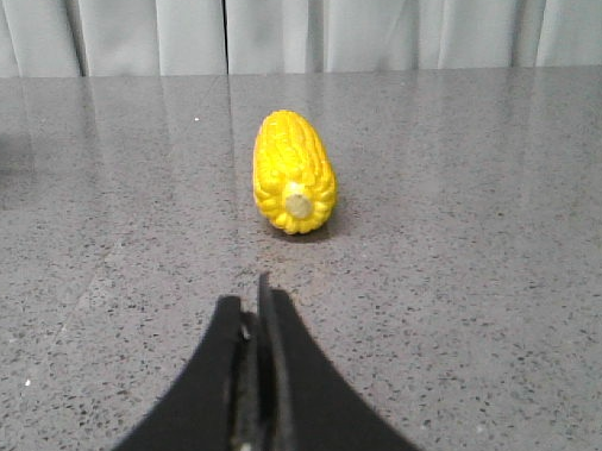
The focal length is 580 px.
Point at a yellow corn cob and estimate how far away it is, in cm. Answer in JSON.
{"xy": [293, 176], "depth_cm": 33.8}
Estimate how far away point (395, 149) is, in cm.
48.7
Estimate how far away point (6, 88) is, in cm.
75.1
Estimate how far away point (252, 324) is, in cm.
10.0
